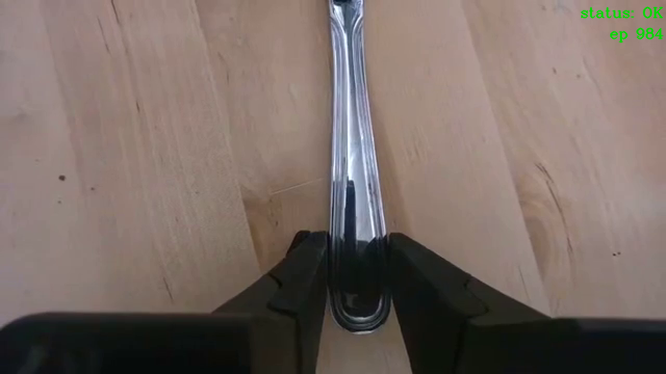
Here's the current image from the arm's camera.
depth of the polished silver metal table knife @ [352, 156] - 4.0 inches
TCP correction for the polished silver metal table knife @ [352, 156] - 0.2 inches to the left and 1.1 inches up
